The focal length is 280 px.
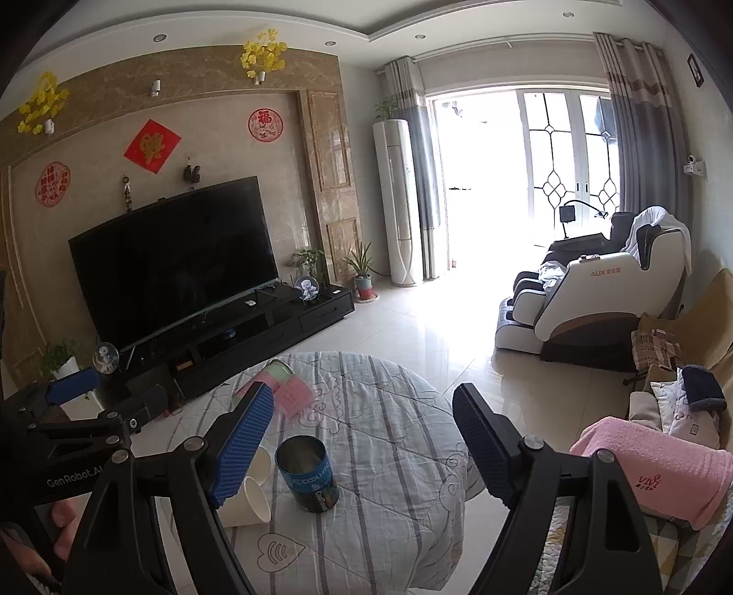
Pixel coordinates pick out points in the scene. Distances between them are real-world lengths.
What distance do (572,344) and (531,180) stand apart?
5.458 feet

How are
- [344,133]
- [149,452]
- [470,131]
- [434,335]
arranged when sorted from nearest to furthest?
[149,452] → [434,335] → [344,133] → [470,131]

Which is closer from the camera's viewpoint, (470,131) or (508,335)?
(508,335)

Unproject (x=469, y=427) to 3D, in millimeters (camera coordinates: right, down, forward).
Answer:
(42, 45, 99)

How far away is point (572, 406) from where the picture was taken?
117.3 cm

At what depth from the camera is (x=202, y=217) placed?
64.43 inches

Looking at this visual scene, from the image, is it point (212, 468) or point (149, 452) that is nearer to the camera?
point (212, 468)

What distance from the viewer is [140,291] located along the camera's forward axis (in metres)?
1.447

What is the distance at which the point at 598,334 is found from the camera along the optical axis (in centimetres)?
124.5

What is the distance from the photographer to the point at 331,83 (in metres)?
2.004

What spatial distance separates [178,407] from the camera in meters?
1.586

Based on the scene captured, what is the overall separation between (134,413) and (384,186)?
114.32 inches

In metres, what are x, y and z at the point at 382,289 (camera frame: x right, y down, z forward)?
(0.223, -0.259, 3.008)

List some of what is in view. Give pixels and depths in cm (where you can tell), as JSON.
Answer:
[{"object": "white cups", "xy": [250, 501], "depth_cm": 29.0}, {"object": "pink towel", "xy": [655, 467]}, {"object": "blue can", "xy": [308, 474], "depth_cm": 28.7}]

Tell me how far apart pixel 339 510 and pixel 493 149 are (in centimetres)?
349.1

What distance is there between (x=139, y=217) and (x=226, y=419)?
1.951 metres

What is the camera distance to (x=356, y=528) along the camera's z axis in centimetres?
30.0

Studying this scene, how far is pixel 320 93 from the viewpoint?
6.508ft
